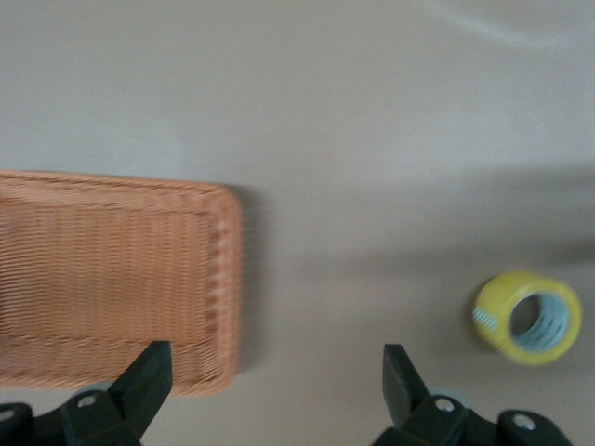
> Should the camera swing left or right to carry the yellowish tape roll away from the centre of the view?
Left.
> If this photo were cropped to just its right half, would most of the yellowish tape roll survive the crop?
Yes.
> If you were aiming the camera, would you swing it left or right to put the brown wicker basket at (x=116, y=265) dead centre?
Left.
